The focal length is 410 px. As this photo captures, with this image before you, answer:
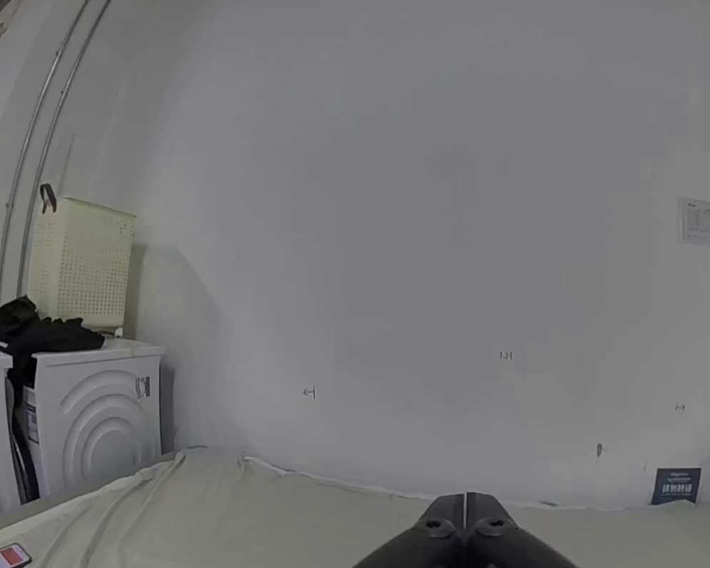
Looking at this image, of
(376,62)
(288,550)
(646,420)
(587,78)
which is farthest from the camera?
(376,62)

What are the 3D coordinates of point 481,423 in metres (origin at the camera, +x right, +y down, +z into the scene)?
(0.387, 0.441, 1.187)

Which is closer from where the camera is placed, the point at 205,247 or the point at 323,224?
the point at 323,224

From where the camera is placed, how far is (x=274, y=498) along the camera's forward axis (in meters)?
1.037

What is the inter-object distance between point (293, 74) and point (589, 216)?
4.222 ft

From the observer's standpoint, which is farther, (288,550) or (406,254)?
(406,254)

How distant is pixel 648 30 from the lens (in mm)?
1122

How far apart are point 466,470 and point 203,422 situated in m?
1.033

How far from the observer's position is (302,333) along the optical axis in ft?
4.664

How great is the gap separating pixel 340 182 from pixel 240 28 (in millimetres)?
1074

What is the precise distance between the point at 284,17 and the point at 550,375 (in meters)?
1.875

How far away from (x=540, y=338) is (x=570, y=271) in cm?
23.6

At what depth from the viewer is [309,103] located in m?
1.532

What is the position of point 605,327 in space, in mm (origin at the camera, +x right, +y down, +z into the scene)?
(771, 130, 1093)

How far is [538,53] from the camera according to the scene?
126.5cm

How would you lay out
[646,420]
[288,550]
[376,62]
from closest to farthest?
1. [288,550]
2. [646,420]
3. [376,62]

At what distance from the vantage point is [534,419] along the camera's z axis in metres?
1.134

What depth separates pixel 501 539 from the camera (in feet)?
0.248

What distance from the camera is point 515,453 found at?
1.138m

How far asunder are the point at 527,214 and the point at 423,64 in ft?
2.346

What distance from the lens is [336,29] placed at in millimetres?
1550

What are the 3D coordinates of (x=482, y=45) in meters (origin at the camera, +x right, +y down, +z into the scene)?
(0.431, -0.924, 1.340)

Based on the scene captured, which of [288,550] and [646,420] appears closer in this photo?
[288,550]
